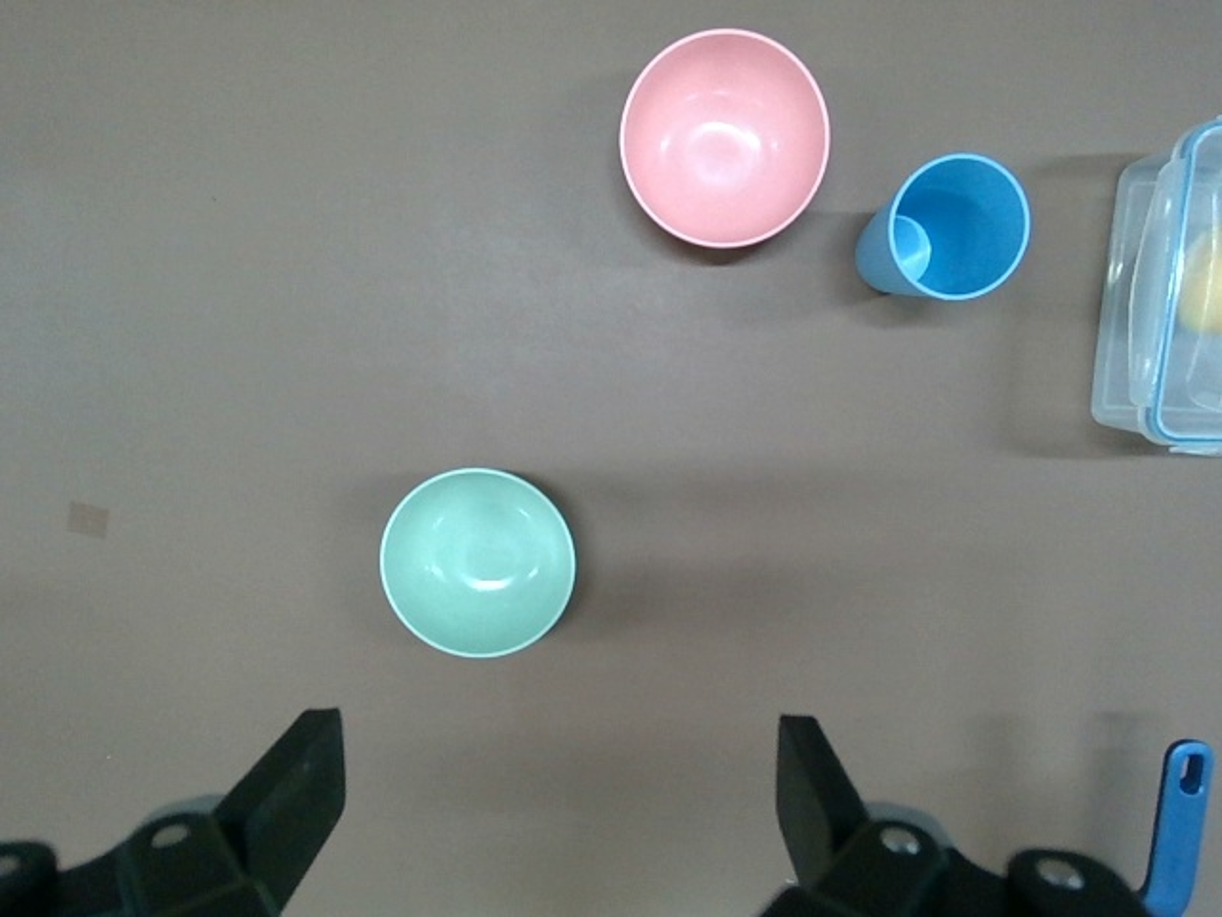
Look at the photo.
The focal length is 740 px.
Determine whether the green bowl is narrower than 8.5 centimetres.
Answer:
no
